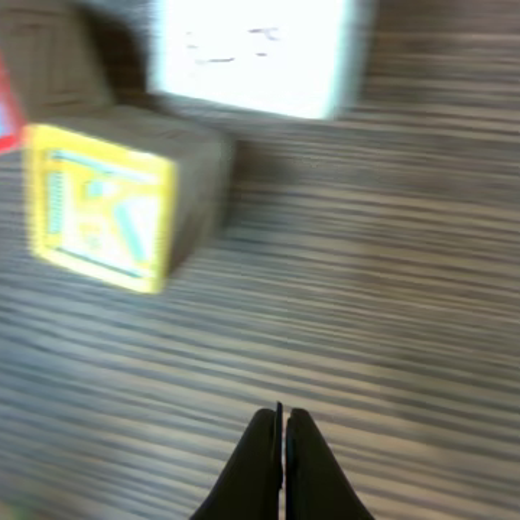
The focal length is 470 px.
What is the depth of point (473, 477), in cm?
13.1
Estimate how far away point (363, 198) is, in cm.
10.7
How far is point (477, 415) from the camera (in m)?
0.122
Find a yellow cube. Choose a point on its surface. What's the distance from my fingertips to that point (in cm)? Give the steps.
Where the fingertips would meet: pixel (281, 431), depth ~ 9.5 cm
Yellow cube: pixel (129, 166), depth ~ 8.5 cm
Ahead = object depth - fingertip depth = 8.5 - 9.5 = -1.0 cm
Right of the fingertips ~ -2.8 cm
Down from the fingertips ~ -5.2 cm
Distance = sqrt(ahead**2 + right**2 + down**2) = sqrt((-1.0)**2 + (-2.8)**2 + (-5.2)**2) = 6.0 cm
